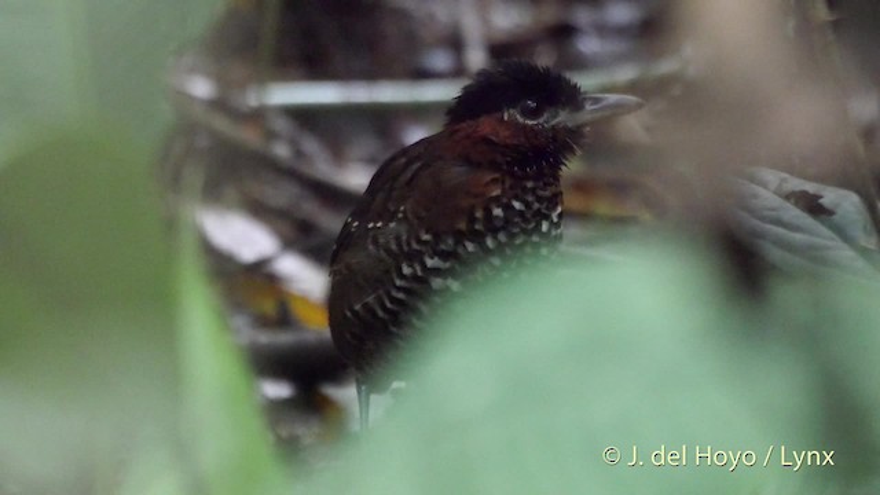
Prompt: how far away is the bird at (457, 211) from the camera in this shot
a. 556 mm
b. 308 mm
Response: a.

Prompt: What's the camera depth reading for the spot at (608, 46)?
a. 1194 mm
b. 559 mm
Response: b.

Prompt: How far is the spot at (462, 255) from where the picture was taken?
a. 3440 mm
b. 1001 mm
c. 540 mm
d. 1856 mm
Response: c.

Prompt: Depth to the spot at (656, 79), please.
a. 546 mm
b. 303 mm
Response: a.

